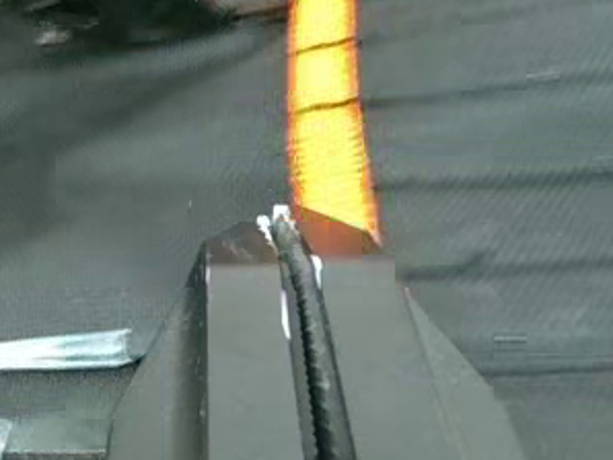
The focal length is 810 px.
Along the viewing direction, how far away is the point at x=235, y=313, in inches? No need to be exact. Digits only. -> 3
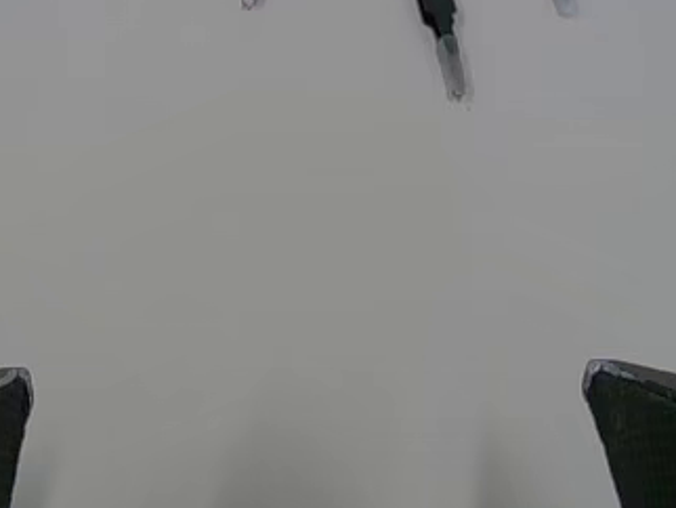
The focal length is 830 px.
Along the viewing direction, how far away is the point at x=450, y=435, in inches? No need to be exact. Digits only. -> 6
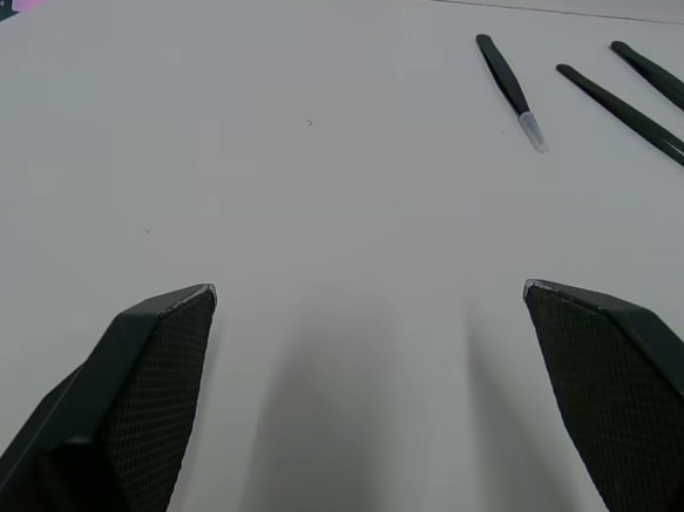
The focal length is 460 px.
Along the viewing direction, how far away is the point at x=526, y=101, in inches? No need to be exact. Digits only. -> 9
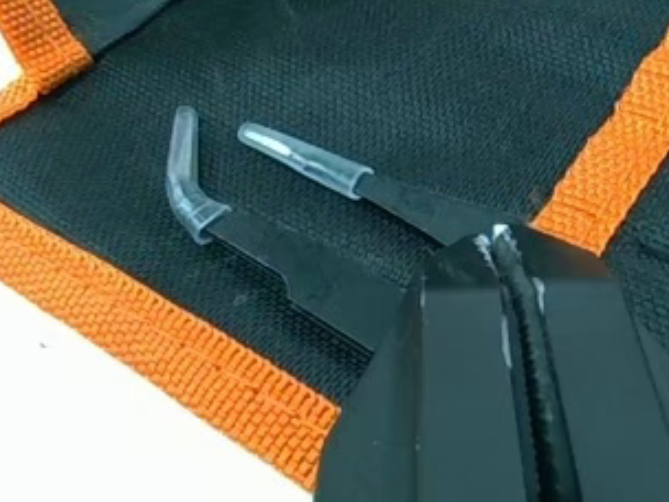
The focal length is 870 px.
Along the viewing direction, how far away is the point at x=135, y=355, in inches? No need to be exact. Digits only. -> 5
